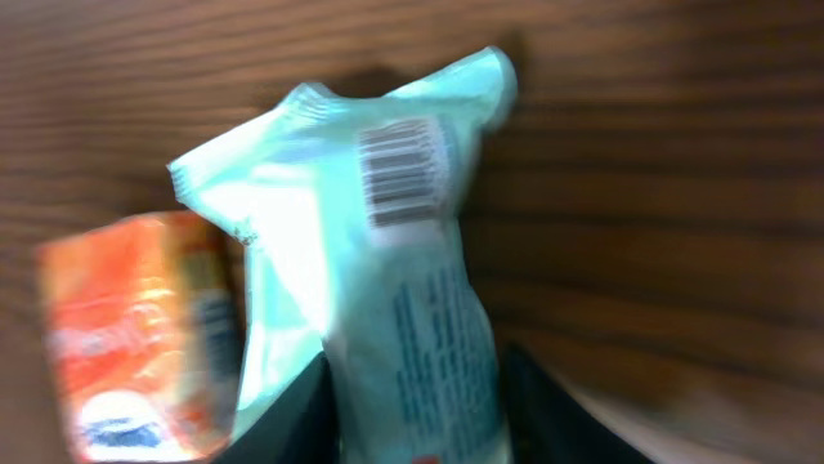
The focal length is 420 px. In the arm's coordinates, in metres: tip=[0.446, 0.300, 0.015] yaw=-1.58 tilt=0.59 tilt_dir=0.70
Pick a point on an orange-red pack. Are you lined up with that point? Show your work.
Orange-red pack: at (142, 342)
Where the gripper would land: (407, 383)
Offset right in the picture ≈ -0.074 m
Offset up in the picture ≈ 0.003 m
Picture right, in the arm's axes = (cos(yaw), sin(yaw)) = (cos(-1.58), sin(-1.58)) = (-0.009, -1.000)
Picture up, in the arm's axes = (-sin(yaw), cos(yaw)) = (1.000, -0.009)
Move = offset right × picture right + offset up × picture up = -0.074 × (-0.009, -1.000) + 0.003 × (1.000, -0.009) = (0.004, 0.074) m
Target = tip + move = (0.446, 0.300) + (0.004, 0.074) = (0.450, 0.374) m
Distance to move = √(0.004² + 0.074²) = 0.074 m
Lined up (within 0.02 m)? 0.074 ≥ 0.02, so no
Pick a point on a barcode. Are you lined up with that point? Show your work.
Barcode: at (402, 156)
Where the gripper would land: (407, 383)
Offset right in the picture ≈ 0.006 m
Offset up in the picture ≈ 0.049 m
Picture right, in the arm's axes = (cos(yaw), sin(yaw)) = (cos(-1.58), sin(-1.58)) = (-0.009, -1.000)
Picture up, in the arm's axes = (-sin(yaw), cos(yaw)) = (1.000, -0.009)
Move = offset right × picture right + offset up × picture up = 0.006 × (-0.009, -1.000) + 0.049 × (1.000, -0.009) = (0.049, -0.006) m
Target = tip + move = (0.446, 0.300) + (0.049, -0.006) = (0.495, 0.294) m
Distance to move = √(0.049² + (-0.006)²) = 0.049 m
Lined up (within 0.02 m)? 0.049 ≥ 0.02, so no
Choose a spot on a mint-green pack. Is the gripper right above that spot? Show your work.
Mint-green pack: at (330, 181)
Where the gripper would land: (407, 383)
Offset right in the picture ≈ -0.007 m
Offset up in the picture ≈ 0.044 m
Picture right, in the arm's axes = (cos(yaw), sin(yaw)) = (cos(-1.58), sin(-1.58)) = (-0.009, -1.000)
Picture up, in the arm's axes = (-sin(yaw), cos(yaw)) = (1.000, -0.009)
Move = offset right × picture right + offset up × picture up = -0.007 × (-0.009, -1.000) + 0.044 × (1.000, -0.009) = (0.044, 0.007) m
Target = tip + move = (0.446, 0.300) + (0.044, 0.007) = (0.490, 0.307) m
Distance to move = √(0.044² + 0.007²) = 0.045 m
Lined up (within 0.02 m)? 0.045 ≥ 0.02, so no
